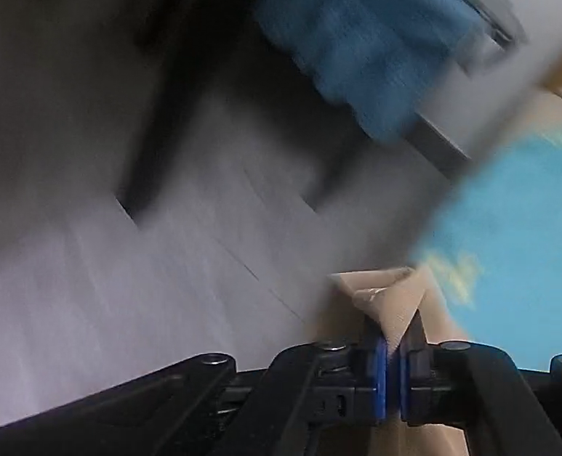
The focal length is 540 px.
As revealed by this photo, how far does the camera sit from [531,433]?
6.7 cm

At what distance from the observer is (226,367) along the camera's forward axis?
0.10m

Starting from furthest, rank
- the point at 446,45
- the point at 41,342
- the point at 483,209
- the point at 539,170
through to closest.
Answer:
the point at 446,45
the point at 41,342
the point at 539,170
the point at 483,209

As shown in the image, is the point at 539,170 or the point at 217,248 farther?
the point at 217,248

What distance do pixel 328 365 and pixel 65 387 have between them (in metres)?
0.54

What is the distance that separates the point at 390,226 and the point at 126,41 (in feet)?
2.02

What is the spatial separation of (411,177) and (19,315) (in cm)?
83.5

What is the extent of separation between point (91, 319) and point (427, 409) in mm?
591

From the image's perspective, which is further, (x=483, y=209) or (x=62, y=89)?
(x=62, y=89)

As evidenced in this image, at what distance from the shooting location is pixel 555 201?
1.500 ft

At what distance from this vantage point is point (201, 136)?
90.8 centimetres

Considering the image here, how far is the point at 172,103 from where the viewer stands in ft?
2.07

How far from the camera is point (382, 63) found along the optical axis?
74.7cm

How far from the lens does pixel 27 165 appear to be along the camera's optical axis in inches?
27.72

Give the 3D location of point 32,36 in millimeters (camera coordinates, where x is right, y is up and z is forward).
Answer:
(-454, 320, 845)

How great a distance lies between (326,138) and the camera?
3.524ft

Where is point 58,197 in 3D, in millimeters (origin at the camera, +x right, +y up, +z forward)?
(-310, 37, 704)

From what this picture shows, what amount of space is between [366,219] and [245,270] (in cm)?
29.6

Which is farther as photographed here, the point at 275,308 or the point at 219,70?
the point at 275,308

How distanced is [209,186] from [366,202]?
31.6 cm

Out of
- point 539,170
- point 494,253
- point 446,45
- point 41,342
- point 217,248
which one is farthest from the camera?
point 217,248

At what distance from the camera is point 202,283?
73.6 centimetres

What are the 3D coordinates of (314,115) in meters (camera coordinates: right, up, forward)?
(0.066, 0.232, 1.103)
